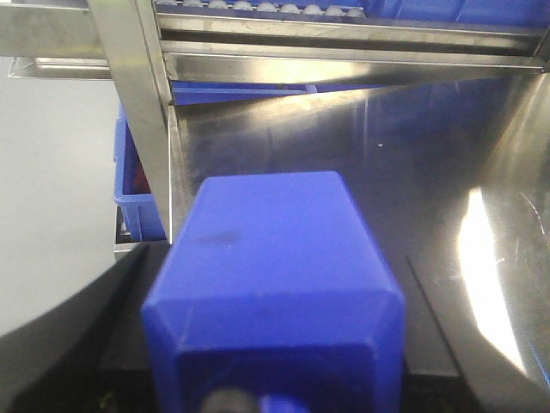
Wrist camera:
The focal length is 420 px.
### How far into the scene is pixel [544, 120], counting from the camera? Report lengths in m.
Around 0.556 metres.

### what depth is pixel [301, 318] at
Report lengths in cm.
It's roughly 6.8 centimetres from the lens.

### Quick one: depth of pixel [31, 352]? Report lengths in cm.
6.7 centimetres.

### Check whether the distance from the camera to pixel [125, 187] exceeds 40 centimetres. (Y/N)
Y.

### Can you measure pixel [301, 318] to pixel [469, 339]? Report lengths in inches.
My estimate is 1.3 inches.

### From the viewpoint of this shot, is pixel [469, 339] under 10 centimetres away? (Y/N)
Y.

